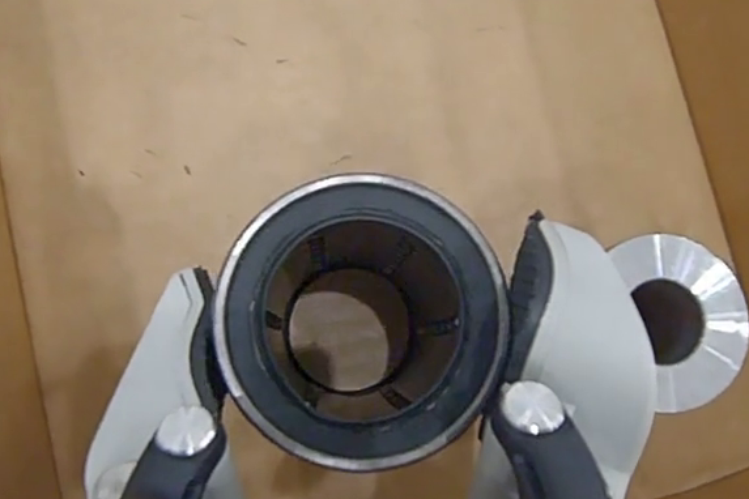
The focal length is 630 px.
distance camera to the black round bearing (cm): 17.6
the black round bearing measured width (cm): 4.9
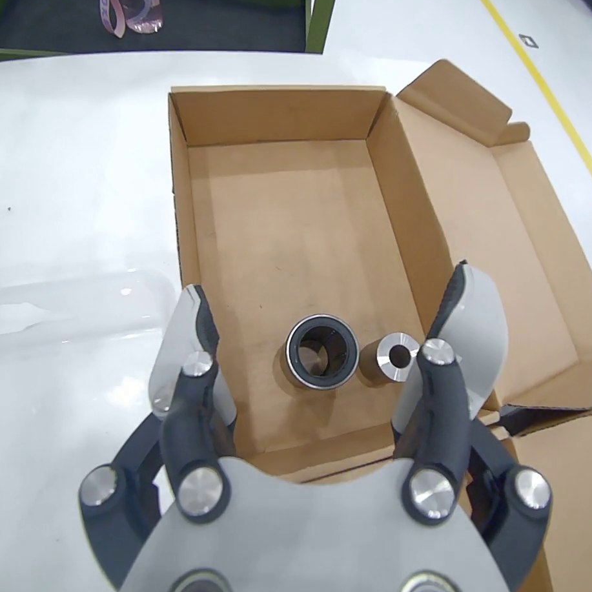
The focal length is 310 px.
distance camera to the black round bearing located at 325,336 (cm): 23.8
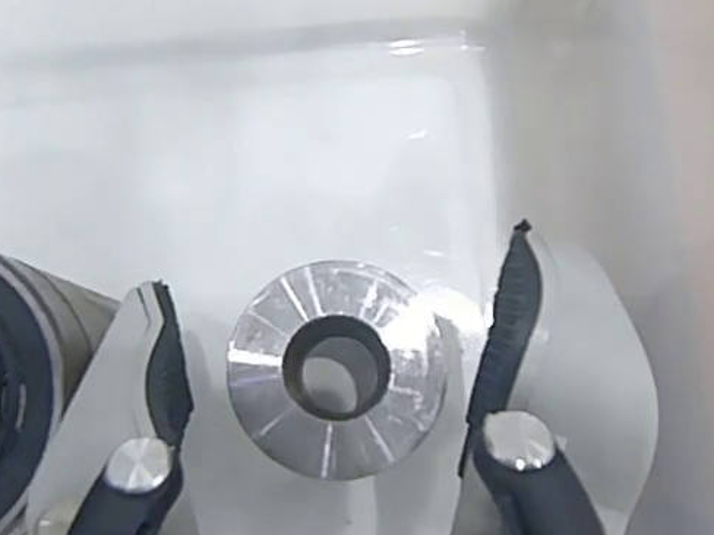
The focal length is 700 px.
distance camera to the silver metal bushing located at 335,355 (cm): 11.7
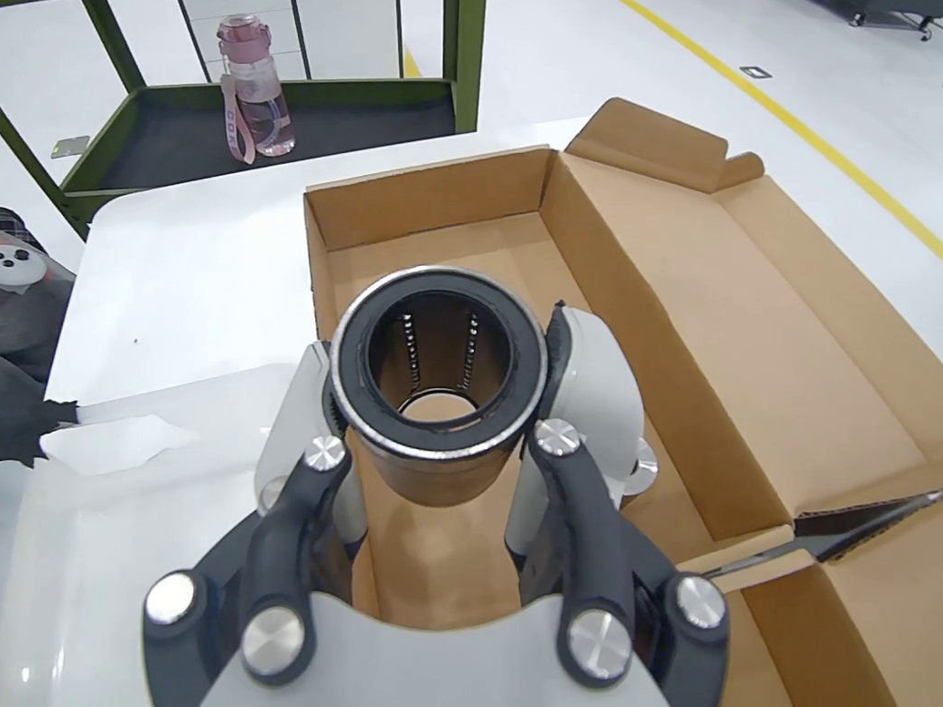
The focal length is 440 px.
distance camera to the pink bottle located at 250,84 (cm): 68.9
